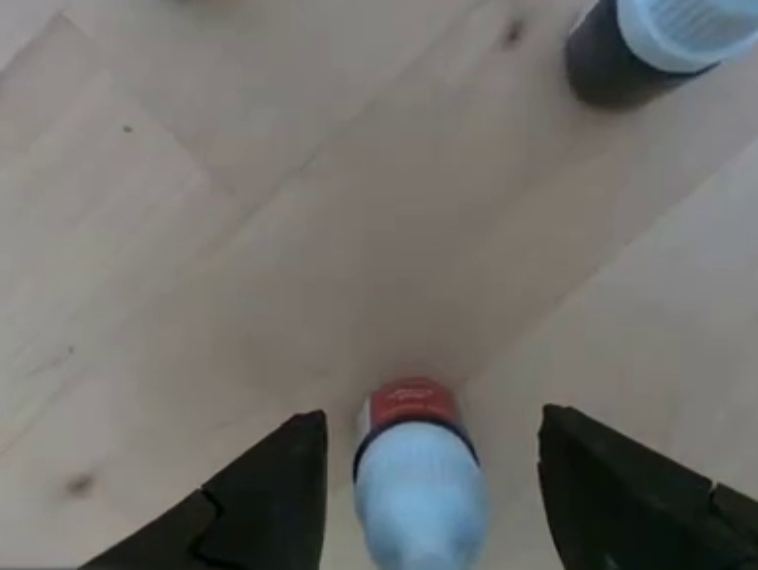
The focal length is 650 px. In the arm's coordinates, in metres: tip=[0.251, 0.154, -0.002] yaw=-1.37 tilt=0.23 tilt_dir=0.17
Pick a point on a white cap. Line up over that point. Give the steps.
White cap: pixel (417, 483)
Going straight down, the gripper lands at: (427, 424)
Error right in the picture ≈ -0.004 m
Error up in the picture ≈ 0.002 m
Picture right, in the arm's axes = (cos(yaw), sin(yaw)) = (cos(-1.37), sin(-1.37)) = (0.199, -0.980)
Picture up, in the arm's axes = (-sin(yaw), cos(yaw)) = (0.980, 0.199)
Move = error right × picture right + error up × picture up = -0.004 × (0.199, -0.980) + 0.002 × (0.980, 0.199) = (0.001, 0.004) m
Target = tip + move = (0.251, 0.154) + (0.001, 0.004) = (0.252, 0.158) m
Distance to move = √(0.001² + 0.004²) = 0.004 m
Lined up before the move (within 0.02 m)? 0.004 < 0.02, so yes
